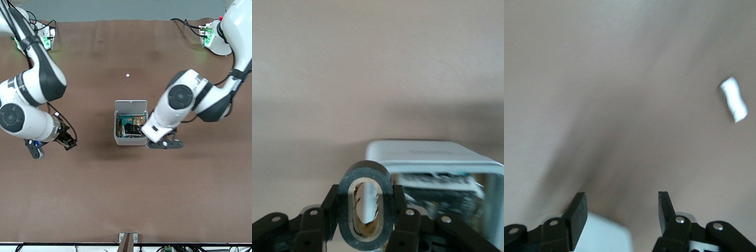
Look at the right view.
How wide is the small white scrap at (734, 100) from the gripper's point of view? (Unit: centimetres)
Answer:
Close to 2.4 cm.
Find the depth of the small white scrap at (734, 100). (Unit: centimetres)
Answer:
32.7 cm.
